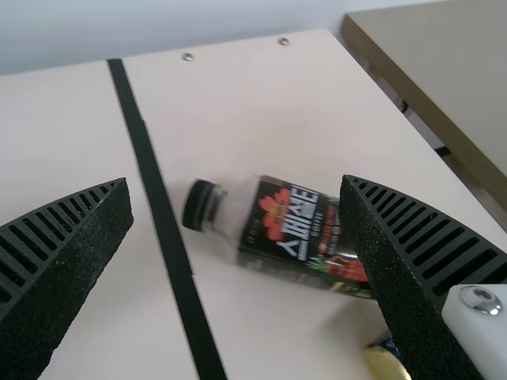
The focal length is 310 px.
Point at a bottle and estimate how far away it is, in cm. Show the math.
Location: (282, 226)
Edges: (271, 274), (297, 185)
Size in the image = sqrt((297 - 271)^2 + (274 - 185)^2) = 93 px
Real size ≈ 7.4 cm
Distance = focal length * real size / size in the image = 310 * 7.4 / 93 = 24.7 cm
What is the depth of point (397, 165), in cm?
34.1
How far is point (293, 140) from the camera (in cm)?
34.5
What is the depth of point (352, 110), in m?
0.38
